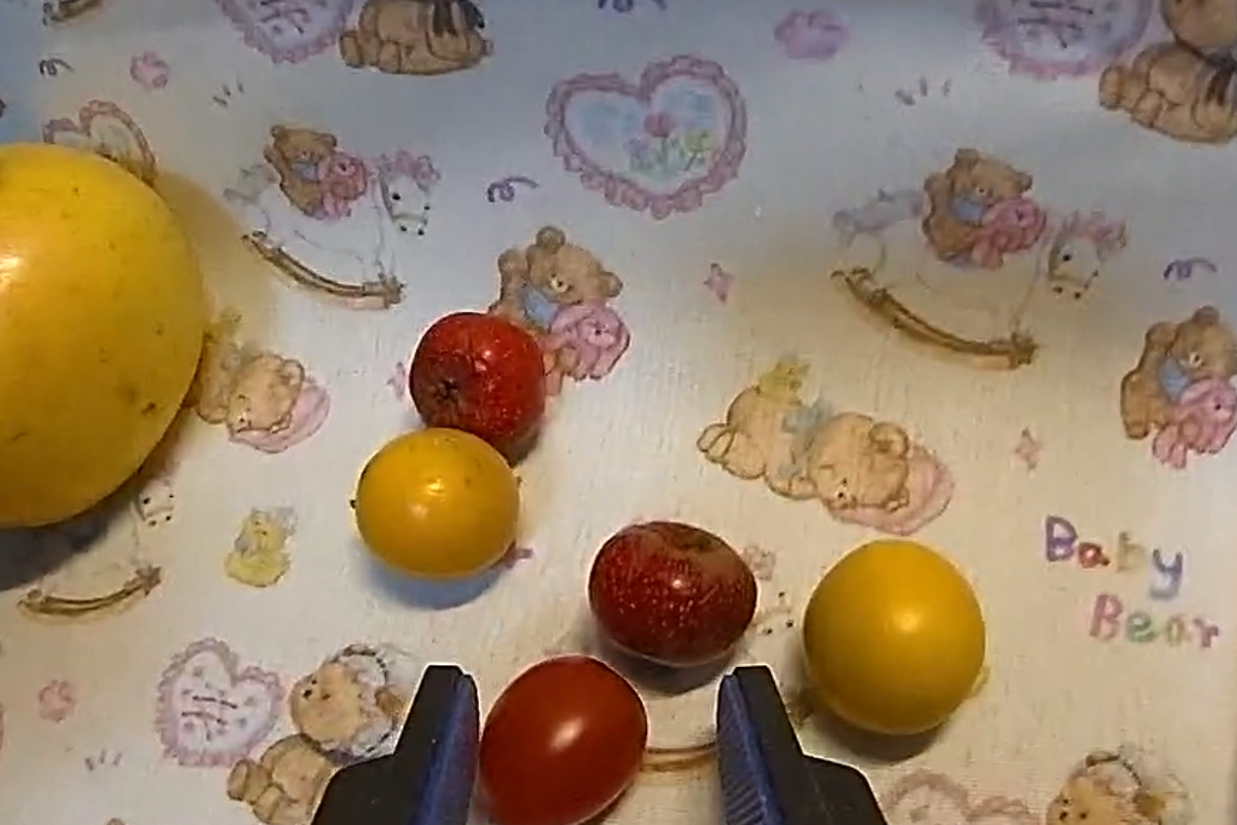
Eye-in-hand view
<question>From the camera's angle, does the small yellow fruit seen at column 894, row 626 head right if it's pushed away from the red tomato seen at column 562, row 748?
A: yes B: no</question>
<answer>A: yes</answer>
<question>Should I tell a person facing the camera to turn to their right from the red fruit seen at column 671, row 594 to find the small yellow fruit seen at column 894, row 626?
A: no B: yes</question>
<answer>A: no</answer>
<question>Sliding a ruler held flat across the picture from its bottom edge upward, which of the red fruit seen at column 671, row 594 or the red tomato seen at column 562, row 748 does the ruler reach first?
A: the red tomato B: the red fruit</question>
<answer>A: the red tomato</answer>
